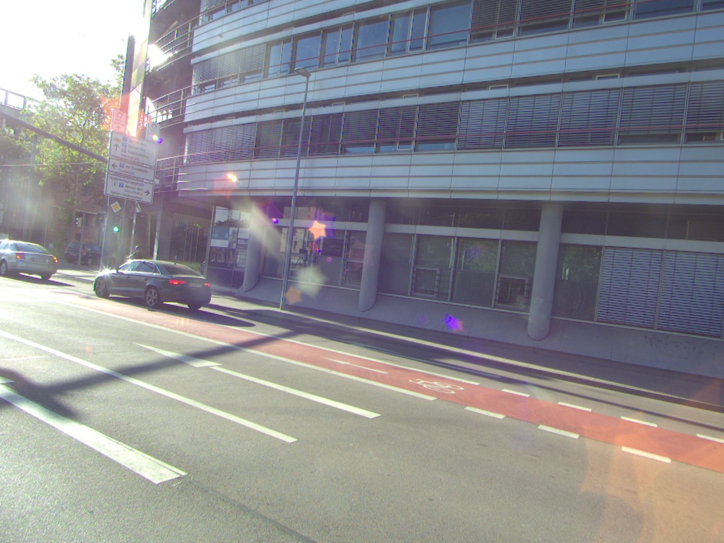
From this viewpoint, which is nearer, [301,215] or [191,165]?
[301,215]

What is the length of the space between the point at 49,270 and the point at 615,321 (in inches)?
840

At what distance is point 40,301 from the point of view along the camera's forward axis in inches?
489

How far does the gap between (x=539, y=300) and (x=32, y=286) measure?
683 inches

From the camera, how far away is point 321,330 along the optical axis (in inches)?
563

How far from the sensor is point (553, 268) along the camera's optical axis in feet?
44.9

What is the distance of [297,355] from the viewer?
9.23m

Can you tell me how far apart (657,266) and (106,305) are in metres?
15.6

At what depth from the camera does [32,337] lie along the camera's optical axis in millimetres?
7592

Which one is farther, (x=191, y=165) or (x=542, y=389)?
(x=191, y=165)

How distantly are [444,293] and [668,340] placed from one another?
6.58 meters

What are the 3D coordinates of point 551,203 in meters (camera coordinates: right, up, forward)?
(5.57, 1.91, 13.76)

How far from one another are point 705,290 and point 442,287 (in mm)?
7415

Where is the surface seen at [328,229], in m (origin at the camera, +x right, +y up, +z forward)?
(-1.34, 1.62, 18.67)

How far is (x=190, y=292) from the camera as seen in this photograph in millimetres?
13832

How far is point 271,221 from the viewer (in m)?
20.4

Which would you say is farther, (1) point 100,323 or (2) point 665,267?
(2) point 665,267

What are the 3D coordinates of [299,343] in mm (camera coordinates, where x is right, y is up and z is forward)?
(-1471, -1629, 10962)

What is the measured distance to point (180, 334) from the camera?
9935mm

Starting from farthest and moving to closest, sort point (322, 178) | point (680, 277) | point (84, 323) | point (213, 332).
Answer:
point (322, 178) → point (680, 277) → point (213, 332) → point (84, 323)

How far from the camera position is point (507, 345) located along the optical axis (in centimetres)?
1400

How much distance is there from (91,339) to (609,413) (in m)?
8.91

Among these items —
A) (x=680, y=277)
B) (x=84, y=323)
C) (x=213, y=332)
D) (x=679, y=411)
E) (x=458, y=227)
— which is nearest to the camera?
(x=679, y=411)
